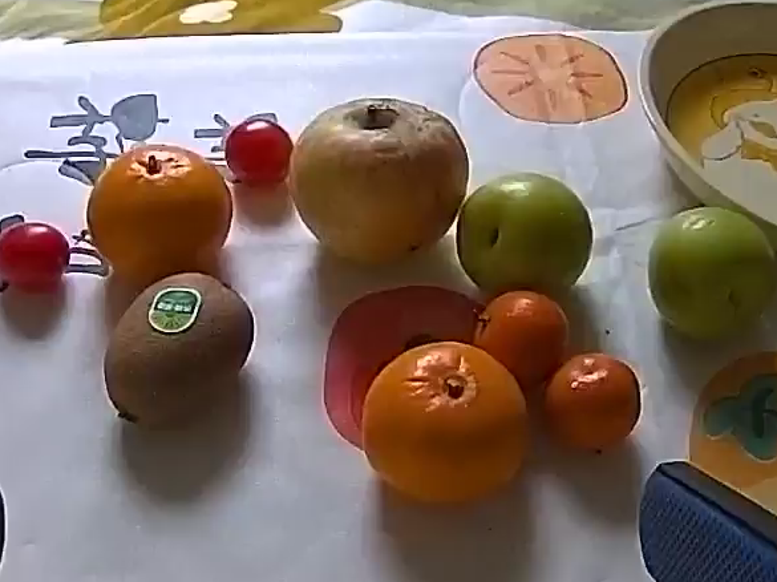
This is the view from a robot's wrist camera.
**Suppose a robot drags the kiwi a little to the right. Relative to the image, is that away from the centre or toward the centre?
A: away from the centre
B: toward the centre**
B: toward the centre

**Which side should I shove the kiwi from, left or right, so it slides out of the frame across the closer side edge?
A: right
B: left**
A: right

